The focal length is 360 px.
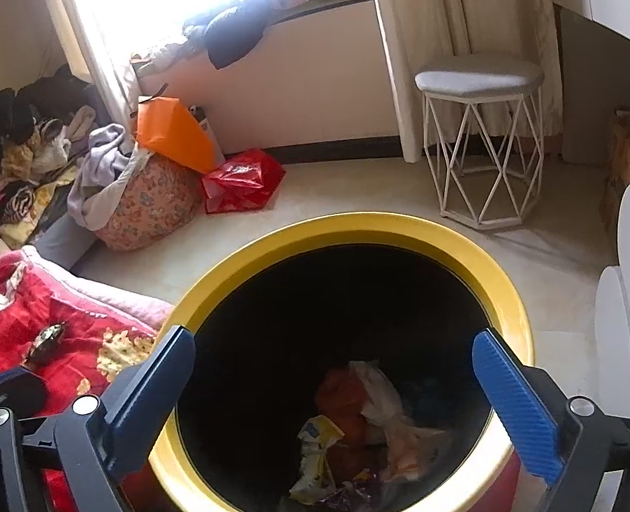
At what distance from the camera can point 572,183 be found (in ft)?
3.074

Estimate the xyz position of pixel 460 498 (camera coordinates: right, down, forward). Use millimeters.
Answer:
(64, 112, 123)

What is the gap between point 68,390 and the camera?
0.263 metres

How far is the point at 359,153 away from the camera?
56.67 inches

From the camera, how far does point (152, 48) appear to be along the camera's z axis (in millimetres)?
1476

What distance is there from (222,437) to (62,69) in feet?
7.312

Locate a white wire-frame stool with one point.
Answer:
(481, 143)

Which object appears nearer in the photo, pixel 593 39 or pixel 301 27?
pixel 593 39

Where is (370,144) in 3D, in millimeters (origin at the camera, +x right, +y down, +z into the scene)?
(226, -457, 1385)

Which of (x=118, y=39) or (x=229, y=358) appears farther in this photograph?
(x=118, y=39)

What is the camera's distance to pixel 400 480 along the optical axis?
302mm

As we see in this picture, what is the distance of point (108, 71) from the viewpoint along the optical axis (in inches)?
55.38

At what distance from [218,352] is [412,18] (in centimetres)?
97.7

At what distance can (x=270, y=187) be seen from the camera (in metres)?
1.474

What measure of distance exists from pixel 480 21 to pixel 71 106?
1.915 m

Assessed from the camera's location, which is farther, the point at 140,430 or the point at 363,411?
the point at 363,411

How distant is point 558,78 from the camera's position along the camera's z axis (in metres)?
0.799

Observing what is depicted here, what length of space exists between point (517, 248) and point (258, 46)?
1187 millimetres
